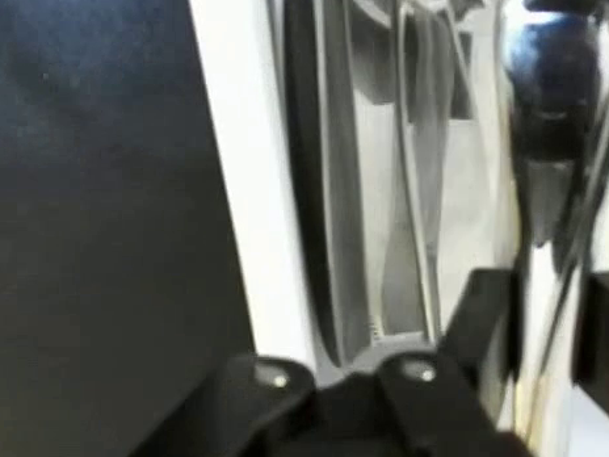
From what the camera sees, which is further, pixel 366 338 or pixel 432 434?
pixel 366 338

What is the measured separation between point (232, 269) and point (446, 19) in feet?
0.265

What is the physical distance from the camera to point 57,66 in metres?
0.209

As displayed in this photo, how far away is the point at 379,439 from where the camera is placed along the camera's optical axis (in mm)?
113

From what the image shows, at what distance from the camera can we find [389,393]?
117 millimetres

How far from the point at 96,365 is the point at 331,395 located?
0.443 ft

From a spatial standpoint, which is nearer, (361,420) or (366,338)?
(361,420)

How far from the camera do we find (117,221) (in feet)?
0.741

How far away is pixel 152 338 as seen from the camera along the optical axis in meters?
0.241

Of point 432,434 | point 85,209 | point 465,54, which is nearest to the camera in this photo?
point 432,434

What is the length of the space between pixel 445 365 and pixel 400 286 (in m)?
0.098

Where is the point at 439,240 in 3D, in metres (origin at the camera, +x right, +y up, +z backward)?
(0.031, -0.003, -0.217)

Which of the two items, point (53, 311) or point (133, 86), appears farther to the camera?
point (53, 311)

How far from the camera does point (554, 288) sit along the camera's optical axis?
15.8cm

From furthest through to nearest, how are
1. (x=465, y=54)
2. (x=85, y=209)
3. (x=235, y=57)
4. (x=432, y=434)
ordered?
(x=85, y=209) → (x=465, y=54) → (x=235, y=57) → (x=432, y=434)

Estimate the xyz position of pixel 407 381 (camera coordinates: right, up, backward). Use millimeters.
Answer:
(13, -19, -119)

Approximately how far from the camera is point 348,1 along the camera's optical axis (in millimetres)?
191

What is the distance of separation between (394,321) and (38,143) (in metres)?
0.089

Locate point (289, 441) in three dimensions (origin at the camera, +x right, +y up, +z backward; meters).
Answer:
(-0.002, -0.025, -0.111)

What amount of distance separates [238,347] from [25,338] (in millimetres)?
51

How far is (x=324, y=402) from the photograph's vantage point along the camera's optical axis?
11.9cm

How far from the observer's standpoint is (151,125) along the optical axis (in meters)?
0.216
